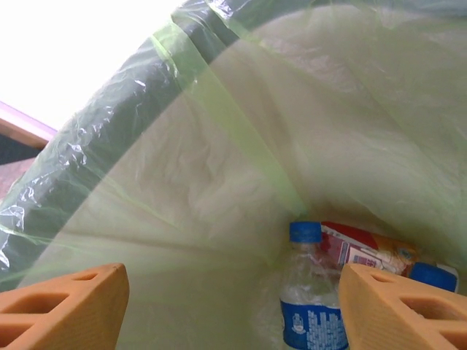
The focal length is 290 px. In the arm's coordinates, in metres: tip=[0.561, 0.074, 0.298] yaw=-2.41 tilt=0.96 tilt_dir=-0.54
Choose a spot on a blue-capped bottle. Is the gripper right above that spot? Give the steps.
Blue-capped bottle: pixel (314, 324)
Where the gripper would land: (319, 296)
Error right in the picture ≈ -0.007 m
Error up in the picture ≈ -0.023 m
Picture right, in the arm's axes = (cos(yaw), sin(yaw)) = (cos(-2.41), sin(-2.41)) = (-0.744, -0.668)
Picture up, in the arm's axes = (-sin(yaw), cos(yaw)) = (0.668, -0.744)
Move = error right × picture right + error up × picture up = -0.007 × (-0.744, -0.668) + (-0.023) × (0.668, -0.744) = (-0.010, 0.022) m
Target = tip + move = (0.561, 0.074) + (-0.010, 0.022) = (0.551, 0.096) m
Distance to move = √((-0.010)² + 0.022²) = 0.024 m
Lined up (within 0.02 m)? 0.024 ≥ 0.02, so no
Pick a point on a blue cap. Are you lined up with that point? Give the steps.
Blue cap: pixel (302, 231)
Where the gripper would land: (319, 296)
Error right in the picture ≈ -0.007 m
Error up in the picture ≈ 0.057 m
Picture right, in the arm's axes = (cos(yaw), sin(yaw)) = (cos(-2.41), sin(-2.41)) = (-0.744, -0.668)
Picture up, in the arm's axes = (-sin(yaw), cos(yaw)) = (0.668, -0.744)
Move = error right × picture right + error up × picture up = -0.007 × (-0.744, -0.668) + 0.057 × (0.668, -0.744) = (0.043, -0.038) m
Target = tip + move = (0.561, 0.074) + (0.043, -0.038) = (0.604, 0.036) m
Distance to move = √(0.043² + (-0.038)²) = 0.057 m
Lined up (within 0.02 m)? 0.057 ≥ 0.02, so no
